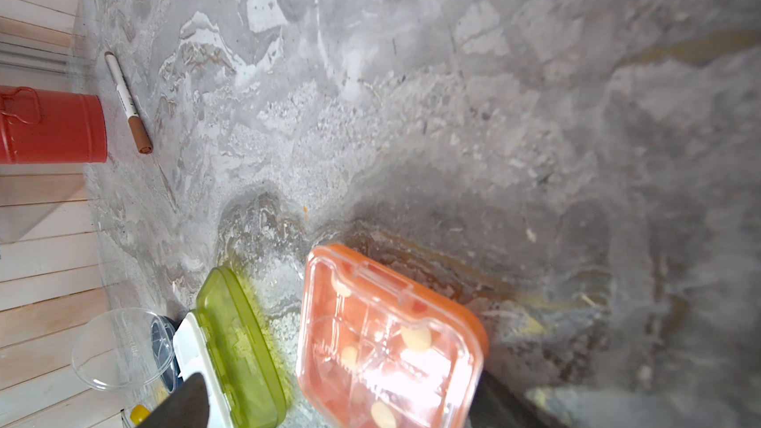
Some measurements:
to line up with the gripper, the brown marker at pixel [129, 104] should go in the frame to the right.
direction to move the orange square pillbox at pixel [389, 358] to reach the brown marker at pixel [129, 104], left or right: left
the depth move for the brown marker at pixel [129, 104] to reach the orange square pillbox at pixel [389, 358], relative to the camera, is closer
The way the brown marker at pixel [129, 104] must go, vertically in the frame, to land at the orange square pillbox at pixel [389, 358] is down.
